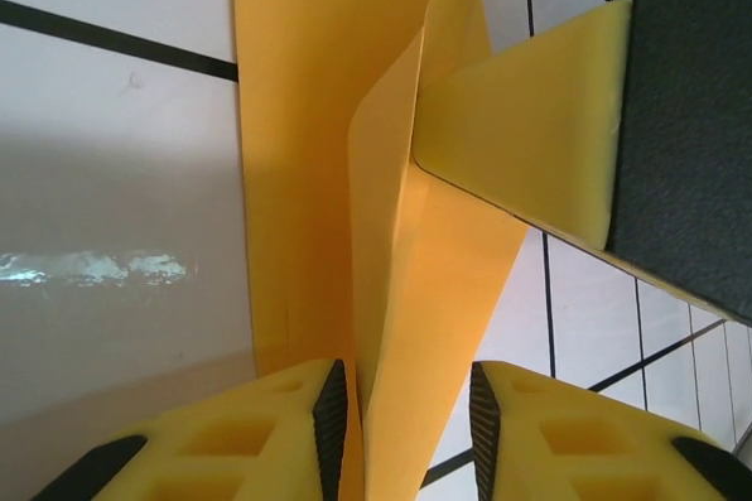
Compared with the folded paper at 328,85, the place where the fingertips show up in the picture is lower.
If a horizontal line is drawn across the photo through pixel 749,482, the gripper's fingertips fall above it.
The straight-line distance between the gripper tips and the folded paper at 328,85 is 7.3 cm.
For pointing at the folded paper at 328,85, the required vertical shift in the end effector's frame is up.
